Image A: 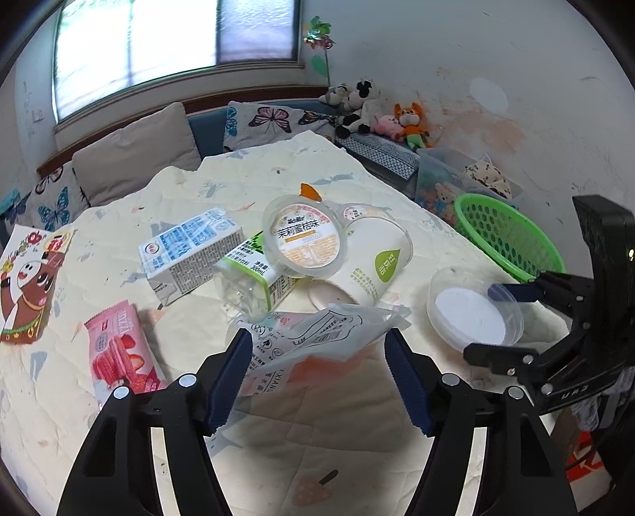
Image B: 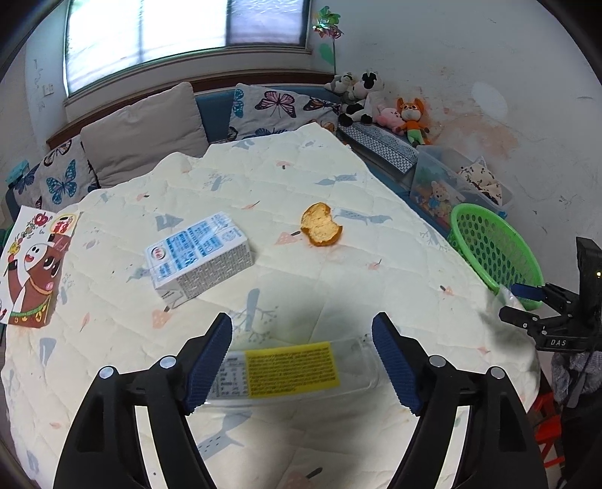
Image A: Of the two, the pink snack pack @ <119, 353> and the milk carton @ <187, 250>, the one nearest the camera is the pink snack pack.
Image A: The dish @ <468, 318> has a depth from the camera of 173 mm.
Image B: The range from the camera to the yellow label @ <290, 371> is 141 mm.
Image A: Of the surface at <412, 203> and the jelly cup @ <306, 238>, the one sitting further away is the surface at <412, 203>.
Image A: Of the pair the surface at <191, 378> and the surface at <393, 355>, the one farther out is the surface at <393, 355>.
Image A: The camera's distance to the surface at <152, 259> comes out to 198 mm.
